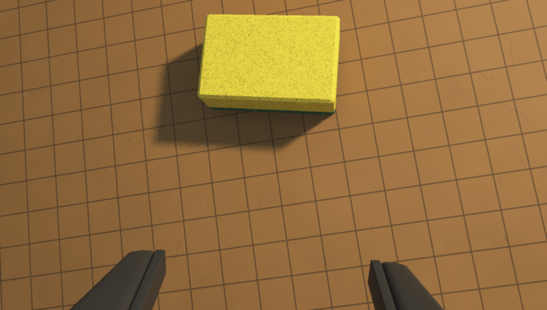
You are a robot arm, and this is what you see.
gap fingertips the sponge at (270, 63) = 241 mm
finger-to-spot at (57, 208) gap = 310 mm
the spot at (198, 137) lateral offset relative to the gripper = 58 mm left
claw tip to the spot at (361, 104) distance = 261 mm
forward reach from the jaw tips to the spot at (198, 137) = 253 mm
